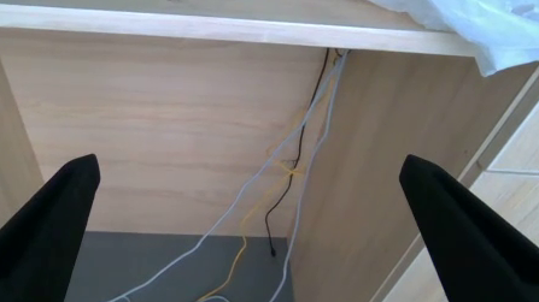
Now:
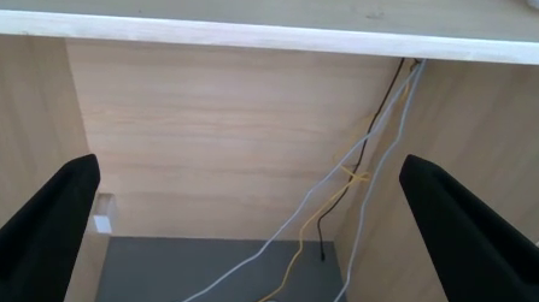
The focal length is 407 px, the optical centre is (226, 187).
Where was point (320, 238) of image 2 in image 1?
[268, 234]
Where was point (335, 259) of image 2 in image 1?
[285, 255]
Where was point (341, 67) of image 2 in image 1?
[268, 61]
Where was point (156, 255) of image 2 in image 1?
[106, 249]
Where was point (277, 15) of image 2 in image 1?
out of view
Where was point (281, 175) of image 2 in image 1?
[223, 169]
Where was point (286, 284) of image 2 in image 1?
[233, 279]
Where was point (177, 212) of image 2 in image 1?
[125, 206]
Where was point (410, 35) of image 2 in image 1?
[177, 13]
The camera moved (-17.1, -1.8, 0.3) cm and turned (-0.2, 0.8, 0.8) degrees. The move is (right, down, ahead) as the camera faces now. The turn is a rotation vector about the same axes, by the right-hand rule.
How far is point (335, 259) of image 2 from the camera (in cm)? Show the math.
Same point in image 1: (285, 255)
Lens distortion: small
With the camera's turn undone = (285, 255) rotated by (0.2, -0.8, -0.8) degrees = (280, 253)
Parallax in x = 280 - 335 = -55 px
Pixels from centre = 280 - 226 = 54 px
Depth = (focal length * move right - pixels from centre * move ahead) / parallax = (407 * (-17.1) - 54 * 0.3) / (-55) = (-6959.7 - 16.2) / (-55) = -6975.9 / (-55) = 126.8 cm
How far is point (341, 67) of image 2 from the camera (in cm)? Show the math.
Same point in image 1: (268, 61)
Lens distortion: small
With the camera's turn undone = (268, 61) rotated by (0.2, -0.8, -0.8) degrees = (261, 59)
Parallax in x = 261 - 341 = -80 px
Pixels from centre = 261 - 226 = 35 px
Depth = (focal length * move right - pixels from centre * move ahead) / parallax = (407 * (-17.1) - 35 * 0.3) / (-80) = (-6959.7 - 10.5) / (-80) = -6970.2 / (-80) = 87.1 cm
